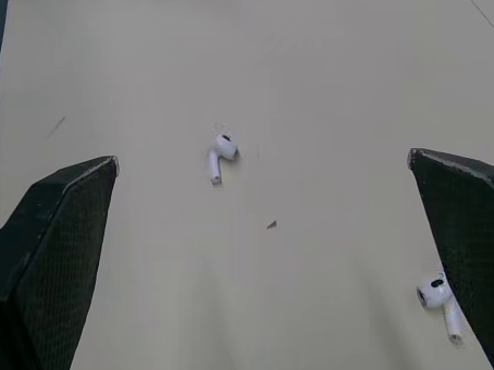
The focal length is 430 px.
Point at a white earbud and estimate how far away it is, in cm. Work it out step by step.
Location: (223, 149)
Opposite edges: (211, 177), (230, 139)
Size in the image = √((230 - 211)² + (177 - 139)²) = 42 px
Actual size ≈ 2.6 cm
Distance from the camera = focal length × actual size / size in the image = 430 × 2.6 / 42 = 26.6 cm
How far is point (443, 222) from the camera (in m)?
0.09
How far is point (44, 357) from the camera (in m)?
0.06
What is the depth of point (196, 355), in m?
0.20
